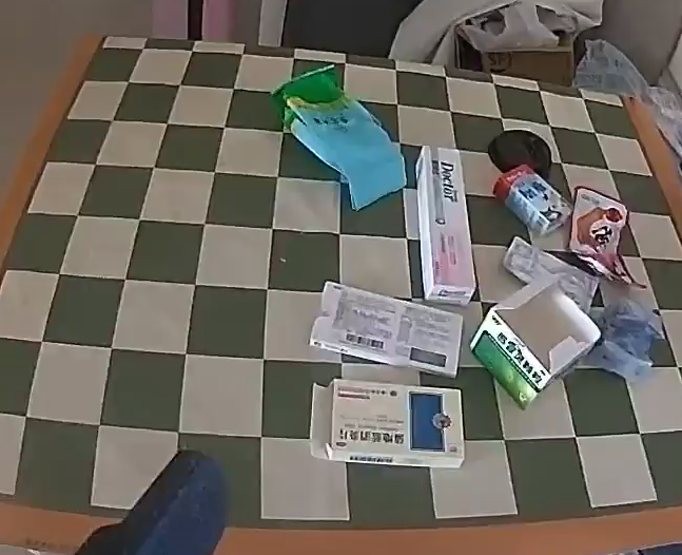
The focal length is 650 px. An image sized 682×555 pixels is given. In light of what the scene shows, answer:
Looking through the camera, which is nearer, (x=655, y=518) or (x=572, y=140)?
(x=655, y=518)

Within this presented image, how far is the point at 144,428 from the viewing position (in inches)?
22.34

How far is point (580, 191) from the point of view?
0.831m

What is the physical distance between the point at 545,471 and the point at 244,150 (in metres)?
0.516

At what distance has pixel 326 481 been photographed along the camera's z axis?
0.560 metres

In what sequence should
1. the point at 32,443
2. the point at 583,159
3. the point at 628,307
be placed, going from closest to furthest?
the point at 32,443 < the point at 628,307 < the point at 583,159

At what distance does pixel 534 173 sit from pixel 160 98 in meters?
0.519

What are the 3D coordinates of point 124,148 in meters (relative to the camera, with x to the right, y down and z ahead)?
(-0.279, -0.157, 0.773)

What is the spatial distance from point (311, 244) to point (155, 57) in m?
0.412

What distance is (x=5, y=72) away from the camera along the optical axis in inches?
76.08

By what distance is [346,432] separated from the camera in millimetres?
591

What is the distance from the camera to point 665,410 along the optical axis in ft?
2.106

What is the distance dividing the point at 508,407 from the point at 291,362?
0.223 m

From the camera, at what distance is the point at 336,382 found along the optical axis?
62.2cm

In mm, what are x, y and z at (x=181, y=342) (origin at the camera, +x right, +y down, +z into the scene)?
(-161, 63, 628)

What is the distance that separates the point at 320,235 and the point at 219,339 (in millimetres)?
175

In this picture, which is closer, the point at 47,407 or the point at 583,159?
the point at 47,407

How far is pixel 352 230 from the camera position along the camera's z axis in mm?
742

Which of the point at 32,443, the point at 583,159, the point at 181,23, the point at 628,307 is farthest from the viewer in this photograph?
the point at 181,23

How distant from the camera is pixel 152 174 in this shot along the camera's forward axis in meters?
0.754

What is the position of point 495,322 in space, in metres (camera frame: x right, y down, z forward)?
(0.159, 0.047, 0.650)

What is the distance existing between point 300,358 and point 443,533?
216mm

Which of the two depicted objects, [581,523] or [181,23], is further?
[181,23]
